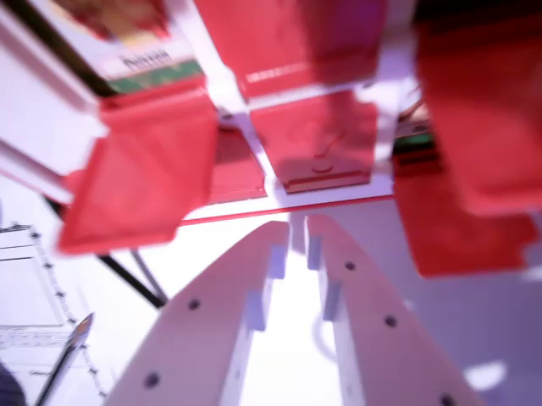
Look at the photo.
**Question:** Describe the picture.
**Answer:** A pale two-fingered gripper reaches toward a white frame with red plastic flaps and picture cards, with part of a spiral notebook at the lower left.

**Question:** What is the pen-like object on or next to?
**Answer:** the spiral notebook page

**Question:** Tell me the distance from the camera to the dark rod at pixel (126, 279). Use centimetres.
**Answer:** 12.4

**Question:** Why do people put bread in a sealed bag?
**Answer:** A sealed bag keeps the bread from drying out and going stale quickly.

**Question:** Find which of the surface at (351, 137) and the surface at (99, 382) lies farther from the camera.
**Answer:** surface at (99, 382)

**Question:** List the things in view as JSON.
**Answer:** ["red plastic flaps", "picture cards", "white gripper fingers", "spiral notebook page", "pen-like object", "dark rods", "white surface"]

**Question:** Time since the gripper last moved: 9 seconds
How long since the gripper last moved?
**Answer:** The gripper last moved 9 seconds ago.

